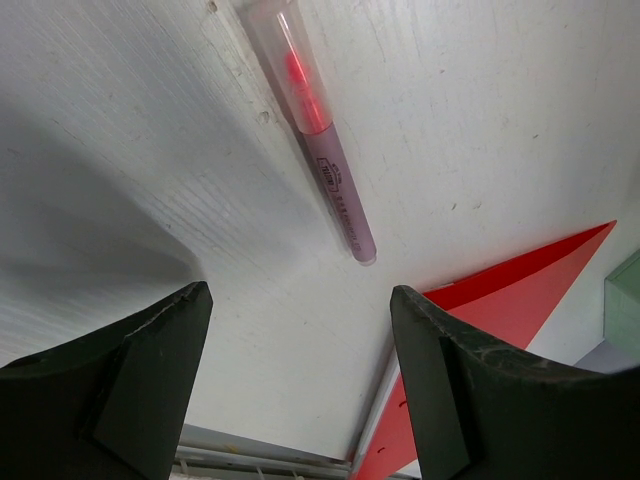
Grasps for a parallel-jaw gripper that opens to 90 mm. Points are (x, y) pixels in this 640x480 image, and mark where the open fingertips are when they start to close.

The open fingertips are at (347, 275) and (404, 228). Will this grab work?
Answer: No

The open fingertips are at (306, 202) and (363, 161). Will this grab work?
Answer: Yes

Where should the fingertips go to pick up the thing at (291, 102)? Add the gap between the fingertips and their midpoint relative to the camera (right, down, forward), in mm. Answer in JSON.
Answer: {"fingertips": [[297, 201], [370, 155]], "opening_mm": 34, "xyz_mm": [8, -25, 152]}

